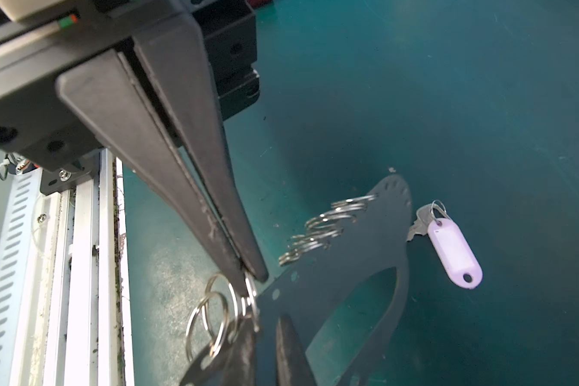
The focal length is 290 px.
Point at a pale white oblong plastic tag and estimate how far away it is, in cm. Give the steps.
Pixel: (452, 246)
Edges: (441, 260), (468, 246)
Size in pixels = √((468 - 441)² + (260 - 246)²) = 30 px
Actual size ≈ 2.3 cm
Depth = focal length × actual size / size in pixels = 290 × 2.3 / 30 = 22.2 cm
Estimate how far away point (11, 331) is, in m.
0.26
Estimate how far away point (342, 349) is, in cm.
20.2
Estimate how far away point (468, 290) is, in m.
0.20
